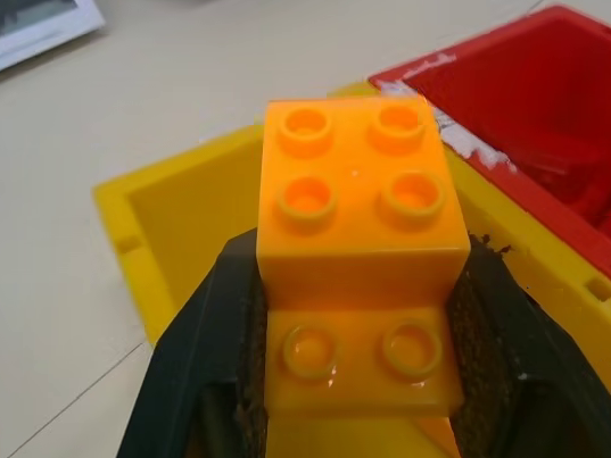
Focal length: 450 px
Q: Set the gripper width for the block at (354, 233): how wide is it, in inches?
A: 1.3 inches
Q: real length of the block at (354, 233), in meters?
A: 0.059 meters
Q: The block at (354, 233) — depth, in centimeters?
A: 7.3 centimeters
